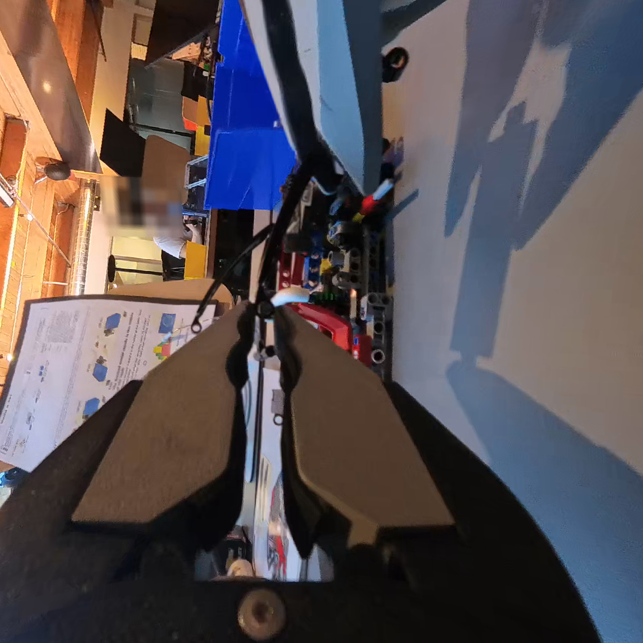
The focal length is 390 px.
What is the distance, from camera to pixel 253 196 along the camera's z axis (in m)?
0.52

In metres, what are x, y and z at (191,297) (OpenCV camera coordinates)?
(-0.196, -0.035, 0.553)

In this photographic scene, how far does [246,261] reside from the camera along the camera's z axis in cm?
222.2

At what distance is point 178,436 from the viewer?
0.246 ft

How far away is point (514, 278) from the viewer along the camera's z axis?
153 mm

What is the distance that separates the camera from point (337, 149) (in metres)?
0.13

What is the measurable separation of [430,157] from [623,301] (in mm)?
125

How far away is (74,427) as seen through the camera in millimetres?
515

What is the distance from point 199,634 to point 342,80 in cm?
13.1

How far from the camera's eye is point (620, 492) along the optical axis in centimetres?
11.2

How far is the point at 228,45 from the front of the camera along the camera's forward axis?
1.734ft

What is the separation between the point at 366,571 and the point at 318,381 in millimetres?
45

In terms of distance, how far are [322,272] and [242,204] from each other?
0.34 metres

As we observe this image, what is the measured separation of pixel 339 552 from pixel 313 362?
0.04 meters

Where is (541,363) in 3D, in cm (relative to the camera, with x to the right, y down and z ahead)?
(7.0, 1.4, 13.8)

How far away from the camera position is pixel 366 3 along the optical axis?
10.7 cm

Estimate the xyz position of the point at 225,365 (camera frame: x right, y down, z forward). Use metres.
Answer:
(-0.026, 0.012, 0.096)
